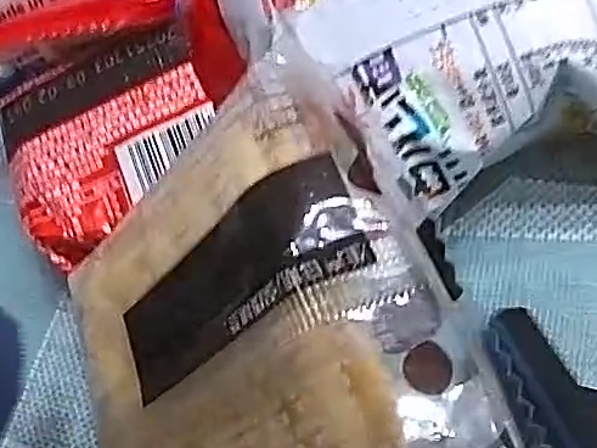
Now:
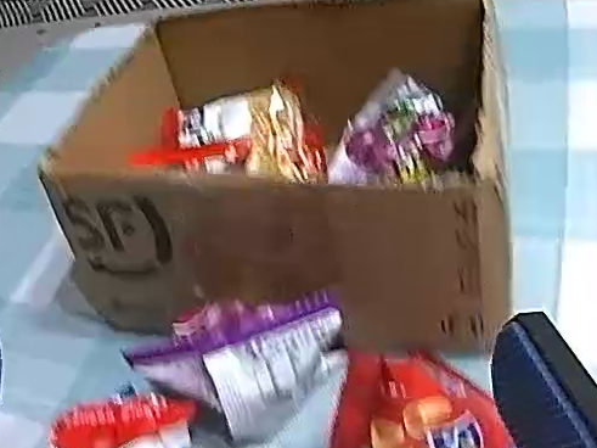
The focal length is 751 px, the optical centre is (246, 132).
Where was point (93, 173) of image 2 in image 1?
out of view
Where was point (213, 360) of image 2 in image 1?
out of view
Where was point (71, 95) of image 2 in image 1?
out of view
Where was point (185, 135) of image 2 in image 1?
out of view
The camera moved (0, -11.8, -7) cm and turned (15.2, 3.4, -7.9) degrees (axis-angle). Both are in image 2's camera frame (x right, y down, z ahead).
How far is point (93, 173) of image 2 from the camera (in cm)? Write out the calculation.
In image 1: out of view, so can't triangulate
Depth ≈ 30.1 cm
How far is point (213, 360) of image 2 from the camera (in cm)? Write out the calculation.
In image 1: out of view, so can't triangulate
Depth ≈ 26.2 cm
